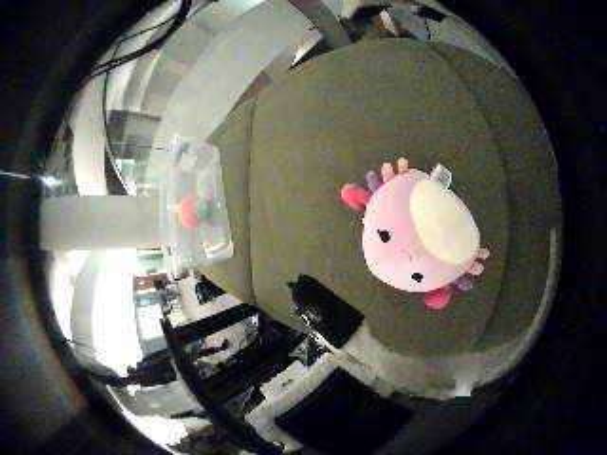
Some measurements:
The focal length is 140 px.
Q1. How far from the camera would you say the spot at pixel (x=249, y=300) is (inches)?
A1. The depth is 15.8 inches.

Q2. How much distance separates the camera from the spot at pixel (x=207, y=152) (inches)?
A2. The spot at pixel (x=207, y=152) sits about 15.9 inches away.

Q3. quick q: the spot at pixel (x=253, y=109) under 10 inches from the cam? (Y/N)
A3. N

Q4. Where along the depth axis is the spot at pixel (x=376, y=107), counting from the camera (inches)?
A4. It's roughly 7.2 inches from the lens.

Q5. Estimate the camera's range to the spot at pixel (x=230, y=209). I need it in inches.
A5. About 16.6 inches.

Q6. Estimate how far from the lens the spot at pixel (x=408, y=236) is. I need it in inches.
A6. It's roughly 3.9 inches from the lens.

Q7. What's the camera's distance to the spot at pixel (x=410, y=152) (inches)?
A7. About 6.5 inches.

